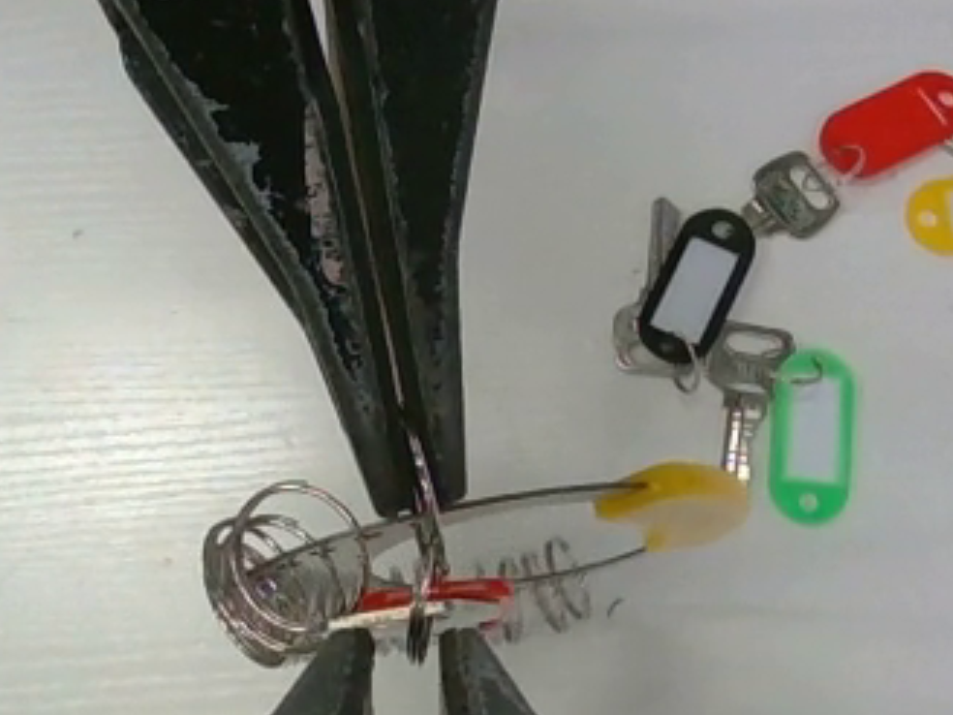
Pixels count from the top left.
- object width the green tag: 2.2 centimeters
- the green tag overall length: 4.8 centimeters
- est. distance the red-tagged key at x=890, y=126 to the green tag at x=812, y=414: 8.8 centimeters
